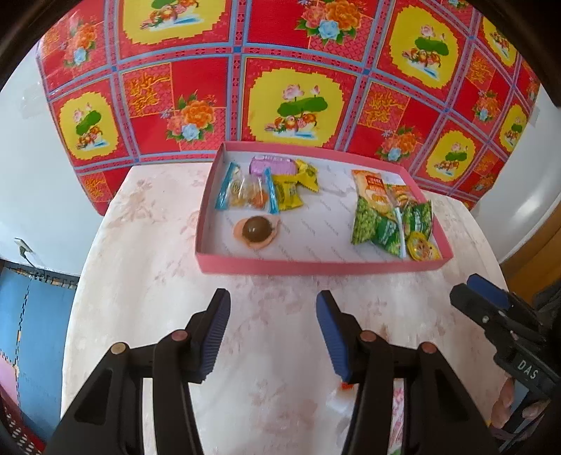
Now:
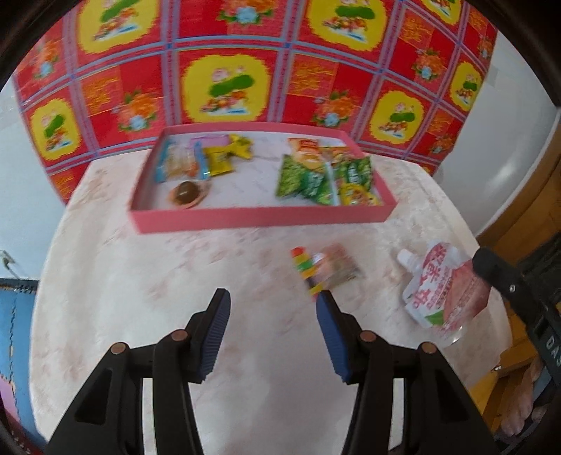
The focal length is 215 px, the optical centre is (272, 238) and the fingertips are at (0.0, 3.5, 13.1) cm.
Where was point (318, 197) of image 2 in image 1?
[388, 246]
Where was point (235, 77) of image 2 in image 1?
[308, 97]
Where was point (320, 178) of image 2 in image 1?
[394, 228]
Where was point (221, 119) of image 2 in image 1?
[287, 141]
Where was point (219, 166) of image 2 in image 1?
[290, 200]
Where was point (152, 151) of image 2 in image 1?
[211, 171]
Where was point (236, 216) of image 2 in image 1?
[317, 269]
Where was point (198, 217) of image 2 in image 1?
[278, 267]
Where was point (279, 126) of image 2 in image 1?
[345, 156]
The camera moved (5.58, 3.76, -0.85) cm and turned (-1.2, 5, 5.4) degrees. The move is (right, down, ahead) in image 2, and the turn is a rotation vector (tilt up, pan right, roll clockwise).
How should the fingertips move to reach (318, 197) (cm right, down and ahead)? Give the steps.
Same point in image 1: (388, 246)
Lens distortion: too large to triangulate
Depth ≈ 22.3 cm
Right of the camera ≈ 4.9 cm
Down from the camera ≈ -4.4 cm
From the fingertips = (right, down, depth) - fingertips = (4.9, -4.4, 22.3) - (0.0, 3.5, 13.1) = (4.9, -7.9, 9.2) cm
If I closed now, would that point be between the fingertips? no
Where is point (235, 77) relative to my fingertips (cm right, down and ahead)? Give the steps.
Same point in image 1: (308, 97)
Lens distortion: too large to triangulate
Depth ≈ 21.8 cm
Right of the camera ≈ -4.7 cm
Down from the camera ≈ -21.0 cm
From the fingertips = (right, down, depth) - fingertips = (-4.7, -21.0, 21.8) - (0.0, 3.5, 13.1) = (-4.7, -24.5, 8.7) cm
If I closed now, would that point be between the fingertips? no
